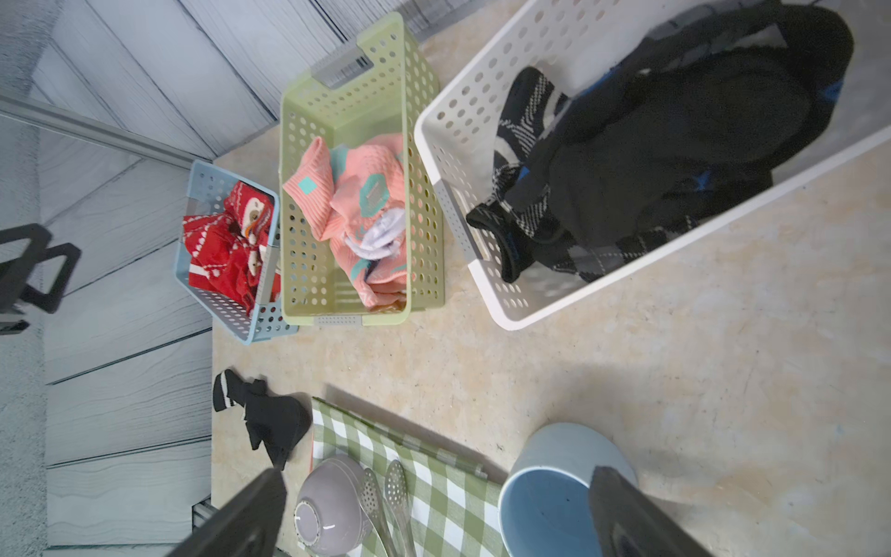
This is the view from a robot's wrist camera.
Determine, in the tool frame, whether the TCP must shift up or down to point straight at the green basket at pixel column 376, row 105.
Go up.
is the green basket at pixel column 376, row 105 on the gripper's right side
no
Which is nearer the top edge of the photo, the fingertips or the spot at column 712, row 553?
The fingertips are nearer the top of the photo than the spot at column 712, row 553.
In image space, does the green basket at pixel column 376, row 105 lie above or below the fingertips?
In the frame, the green basket at pixel column 376, row 105 is above the fingertips.
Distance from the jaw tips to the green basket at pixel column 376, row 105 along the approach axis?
Something like 425 millimeters.
